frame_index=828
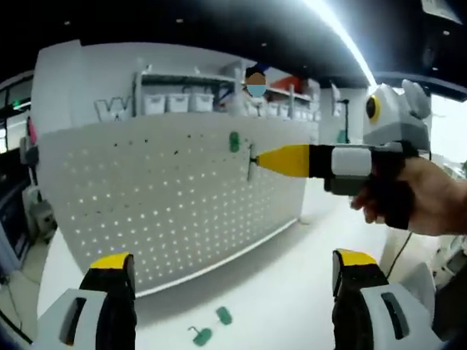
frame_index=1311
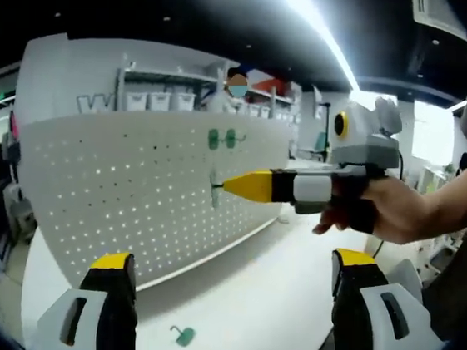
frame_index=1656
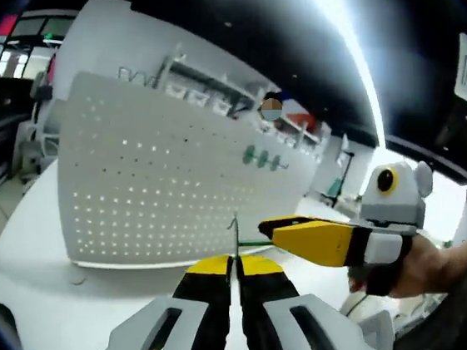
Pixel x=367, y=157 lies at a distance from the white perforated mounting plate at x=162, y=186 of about 227.5 inches.
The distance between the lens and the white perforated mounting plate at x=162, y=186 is 11.9 inches.
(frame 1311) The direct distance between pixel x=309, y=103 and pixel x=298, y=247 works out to 214.2 inches.
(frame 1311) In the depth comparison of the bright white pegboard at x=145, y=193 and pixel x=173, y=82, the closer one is the bright white pegboard at x=145, y=193.
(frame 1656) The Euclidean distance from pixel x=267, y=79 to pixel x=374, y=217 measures 152.8 inches.
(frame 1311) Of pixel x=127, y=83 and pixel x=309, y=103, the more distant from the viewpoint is pixel x=309, y=103.
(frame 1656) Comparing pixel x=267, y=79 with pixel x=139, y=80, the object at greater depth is pixel x=267, y=79.
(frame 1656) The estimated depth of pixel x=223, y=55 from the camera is 104.6 inches.
